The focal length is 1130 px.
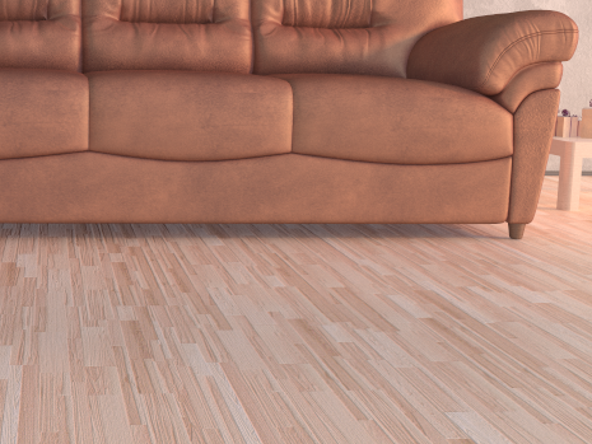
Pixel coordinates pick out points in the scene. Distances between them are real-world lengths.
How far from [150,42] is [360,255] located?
1.09 metres

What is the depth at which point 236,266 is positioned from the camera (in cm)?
278

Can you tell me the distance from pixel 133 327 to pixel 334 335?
15.0 inches

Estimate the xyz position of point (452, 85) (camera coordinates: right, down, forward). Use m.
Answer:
(0.44, -0.39, 3.29)

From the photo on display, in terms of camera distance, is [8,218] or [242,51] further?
[242,51]

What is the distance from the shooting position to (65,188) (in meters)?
3.02

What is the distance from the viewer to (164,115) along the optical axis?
3.03 meters

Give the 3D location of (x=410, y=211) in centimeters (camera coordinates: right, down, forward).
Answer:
(32, -3, 324)

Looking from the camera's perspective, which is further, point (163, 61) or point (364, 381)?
point (163, 61)

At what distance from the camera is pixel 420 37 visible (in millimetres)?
3884

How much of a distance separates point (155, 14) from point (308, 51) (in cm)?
52

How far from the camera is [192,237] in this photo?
3185mm

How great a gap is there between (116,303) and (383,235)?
1193 mm

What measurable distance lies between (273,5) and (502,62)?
89 cm

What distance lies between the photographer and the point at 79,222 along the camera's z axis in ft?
10.0

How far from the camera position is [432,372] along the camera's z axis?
6.29ft

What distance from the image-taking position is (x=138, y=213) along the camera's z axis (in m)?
3.07

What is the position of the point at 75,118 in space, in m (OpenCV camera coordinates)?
(-0.59, -0.28, 2.99)

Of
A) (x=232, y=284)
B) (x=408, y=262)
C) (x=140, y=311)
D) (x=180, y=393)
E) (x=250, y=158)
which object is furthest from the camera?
(x=250, y=158)

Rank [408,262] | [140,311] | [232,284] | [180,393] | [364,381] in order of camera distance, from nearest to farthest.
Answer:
[180,393] < [364,381] < [140,311] < [232,284] < [408,262]

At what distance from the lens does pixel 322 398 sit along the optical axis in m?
1.74

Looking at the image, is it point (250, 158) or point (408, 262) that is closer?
point (408, 262)

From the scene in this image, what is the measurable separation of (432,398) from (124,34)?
2152 mm
